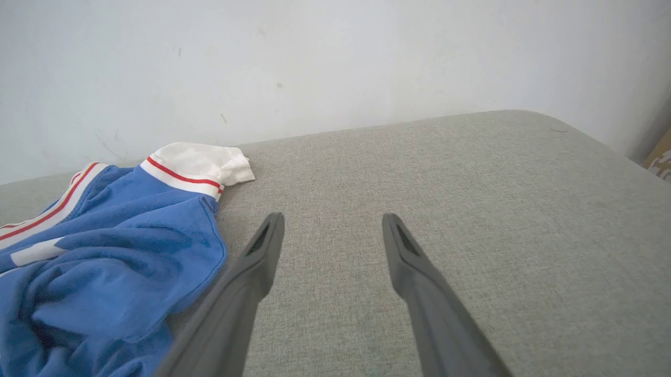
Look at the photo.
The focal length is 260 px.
The picture puts the plain white wall at (314, 52) at a depth of 448 mm.
Looking at point (153, 219) and point (596, 31), the one further back is point (596, 31).
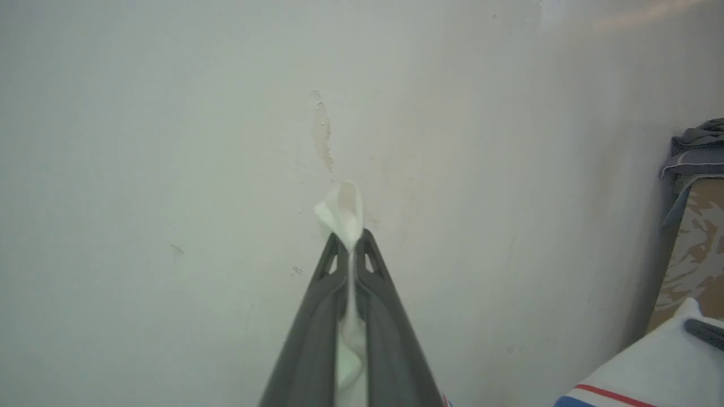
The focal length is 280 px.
The picture puts the wall at (169, 141) at a depth of 248 mm.
Looking at point (597, 47) and point (305, 90), the one further back is point (597, 47).
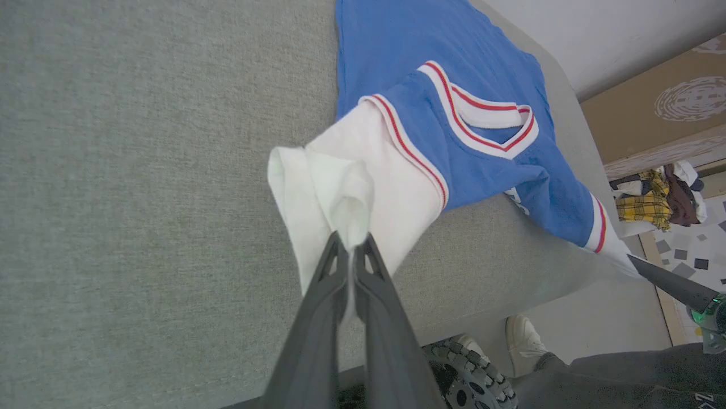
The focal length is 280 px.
The picture puts point (211, 192) at a depth of 157 mm.
Looking at point (206, 36) and the cardboard box at (652, 108), the one further back is the cardboard box at (652, 108).
